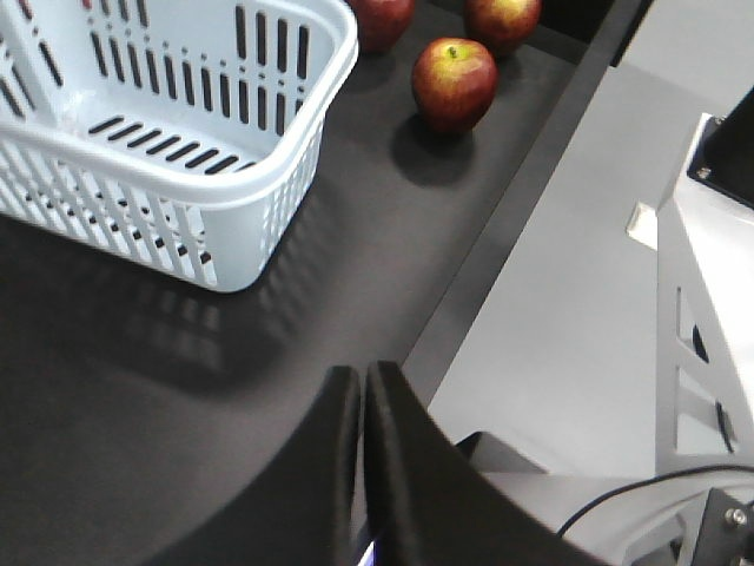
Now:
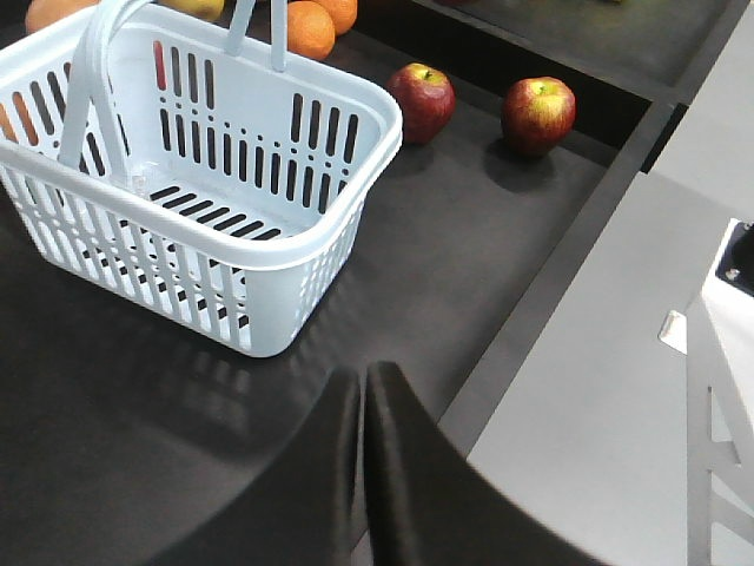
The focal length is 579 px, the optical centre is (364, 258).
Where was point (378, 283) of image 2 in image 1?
[345, 206]
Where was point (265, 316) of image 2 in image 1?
[229, 252]
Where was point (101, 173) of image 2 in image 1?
[32, 109]
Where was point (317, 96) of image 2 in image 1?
[260, 7]
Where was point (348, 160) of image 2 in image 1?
[302, 77]
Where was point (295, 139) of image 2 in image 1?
[242, 57]
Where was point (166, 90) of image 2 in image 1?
[93, 9]
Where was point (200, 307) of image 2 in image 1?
[158, 246]
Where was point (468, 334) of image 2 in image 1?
[439, 251]
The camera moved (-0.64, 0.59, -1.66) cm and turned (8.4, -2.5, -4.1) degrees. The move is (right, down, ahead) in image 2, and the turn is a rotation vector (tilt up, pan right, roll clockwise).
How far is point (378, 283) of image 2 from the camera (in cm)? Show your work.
Match in image 1: (345, 206)
Lens distortion: small
Corrected for the turn = (345, 206) rotated by (-8.4, 2.5, 4.1) degrees = (371, 291)
Parallax in y = 291 - 283 = 8 px, too small to triangulate
Depth by eye ≈ 51.3 cm
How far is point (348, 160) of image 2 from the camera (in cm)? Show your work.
Match in image 1: (302, 77)
Lens distortion: small
Corrected for the turn = (302, 77) rotated by (-8.4, 2.5, 4.1) degrees = (339, 164)
Parallax in x = 339 - 348 = -9 px, too small to triangulate
Depth by eye ≈ 48.2 cm
